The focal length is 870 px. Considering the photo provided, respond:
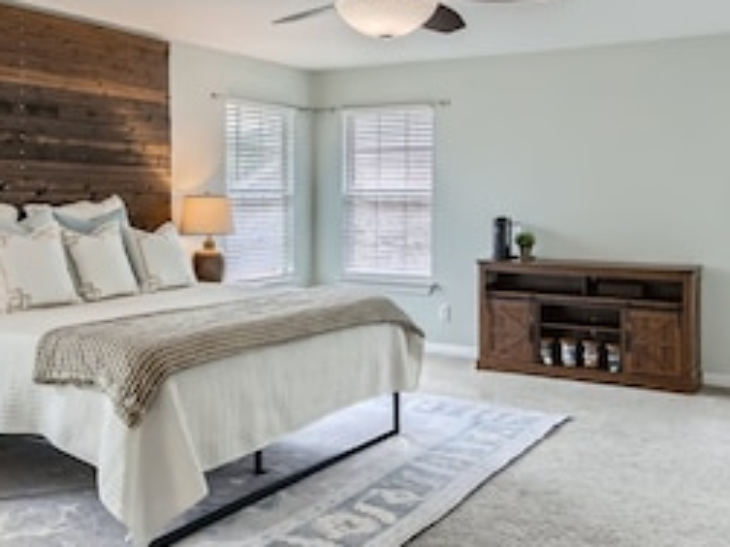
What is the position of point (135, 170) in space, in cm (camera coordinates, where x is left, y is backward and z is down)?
(152, -574, -70)

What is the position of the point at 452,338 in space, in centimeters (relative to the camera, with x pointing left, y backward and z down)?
(-71, -716, 50)

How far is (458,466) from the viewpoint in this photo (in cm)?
418

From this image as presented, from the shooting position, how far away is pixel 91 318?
3.88 meters

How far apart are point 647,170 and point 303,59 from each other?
2.75 meters

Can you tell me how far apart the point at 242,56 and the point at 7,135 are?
2.25m

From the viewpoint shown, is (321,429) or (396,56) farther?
(396,56)

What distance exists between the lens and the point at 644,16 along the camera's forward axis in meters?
5.18

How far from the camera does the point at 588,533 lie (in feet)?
11.3

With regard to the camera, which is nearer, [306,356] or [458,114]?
[306,356]

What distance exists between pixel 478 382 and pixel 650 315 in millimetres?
1220

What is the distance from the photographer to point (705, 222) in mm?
6008

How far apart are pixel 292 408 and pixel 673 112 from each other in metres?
3.70

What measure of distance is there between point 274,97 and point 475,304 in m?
2.33

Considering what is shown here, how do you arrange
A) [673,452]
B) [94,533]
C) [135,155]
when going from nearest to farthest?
[94,533] < [673,452] < [135,155]

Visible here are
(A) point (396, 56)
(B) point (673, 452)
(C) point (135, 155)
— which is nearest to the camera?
(B) point (673, 452)

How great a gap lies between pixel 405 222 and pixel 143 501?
4.52 meters

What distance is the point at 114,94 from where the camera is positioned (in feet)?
18.3

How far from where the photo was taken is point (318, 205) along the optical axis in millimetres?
7629

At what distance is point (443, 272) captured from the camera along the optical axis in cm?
713

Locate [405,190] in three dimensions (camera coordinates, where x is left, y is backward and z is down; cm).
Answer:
(-34, -723, -71)

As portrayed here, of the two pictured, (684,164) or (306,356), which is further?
(684,164)

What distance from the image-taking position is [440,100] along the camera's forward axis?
6.93 metres
